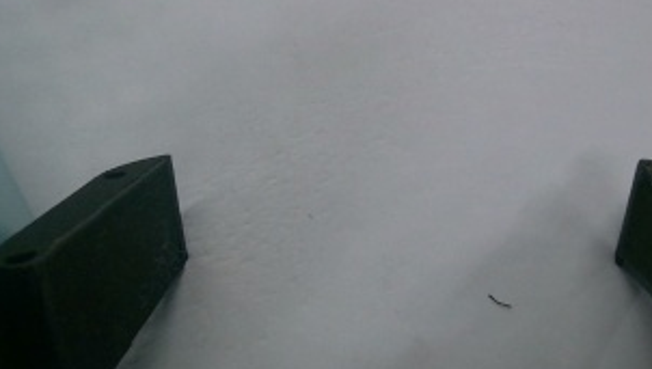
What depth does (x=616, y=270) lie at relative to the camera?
9.1 centimetres

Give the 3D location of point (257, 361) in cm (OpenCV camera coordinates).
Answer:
(-1.3, 3.4, 9.0)

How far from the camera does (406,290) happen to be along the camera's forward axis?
0.305 ft

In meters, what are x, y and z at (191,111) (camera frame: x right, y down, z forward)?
(-0.031, -0.017, 0.114)

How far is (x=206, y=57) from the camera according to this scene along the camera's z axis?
0.396 feet

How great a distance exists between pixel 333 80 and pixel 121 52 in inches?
2.12

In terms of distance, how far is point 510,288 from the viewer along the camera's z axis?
91 millimetres

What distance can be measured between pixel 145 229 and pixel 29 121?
58 millimetres

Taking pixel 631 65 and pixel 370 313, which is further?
pixel 631 65

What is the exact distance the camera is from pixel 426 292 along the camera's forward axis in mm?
92

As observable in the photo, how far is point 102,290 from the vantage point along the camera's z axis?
0.227 ft

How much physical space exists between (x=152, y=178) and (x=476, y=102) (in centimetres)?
7.4

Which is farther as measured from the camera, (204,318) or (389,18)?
(389,18)

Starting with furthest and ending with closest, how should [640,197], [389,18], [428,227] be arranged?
[389,18] > [428,227] > [640,197]

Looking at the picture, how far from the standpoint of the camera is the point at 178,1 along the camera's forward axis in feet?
0.422

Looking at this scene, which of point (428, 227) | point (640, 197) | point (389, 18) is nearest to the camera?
point (640, 197)

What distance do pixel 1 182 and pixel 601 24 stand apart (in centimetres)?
14.2

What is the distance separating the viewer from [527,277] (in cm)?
9.2

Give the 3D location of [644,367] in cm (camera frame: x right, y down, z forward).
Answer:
(6.1, 3.5, 8.3)

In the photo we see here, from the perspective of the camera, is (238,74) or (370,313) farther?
(238,74)

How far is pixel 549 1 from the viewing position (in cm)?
12.2

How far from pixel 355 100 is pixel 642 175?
63mm

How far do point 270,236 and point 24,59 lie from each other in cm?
7.9
